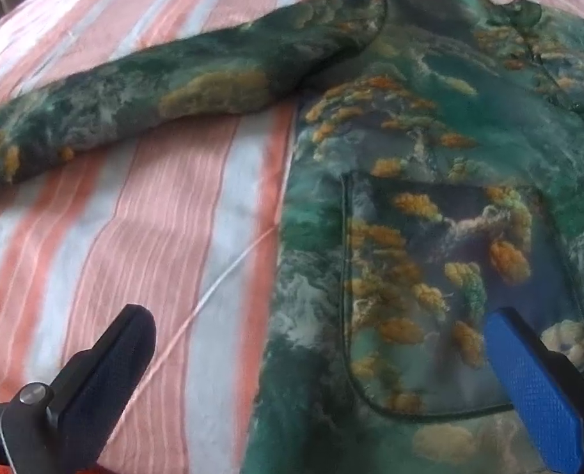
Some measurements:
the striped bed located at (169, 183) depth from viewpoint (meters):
0.27
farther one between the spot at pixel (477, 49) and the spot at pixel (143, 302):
spot at pixel (477, 49)
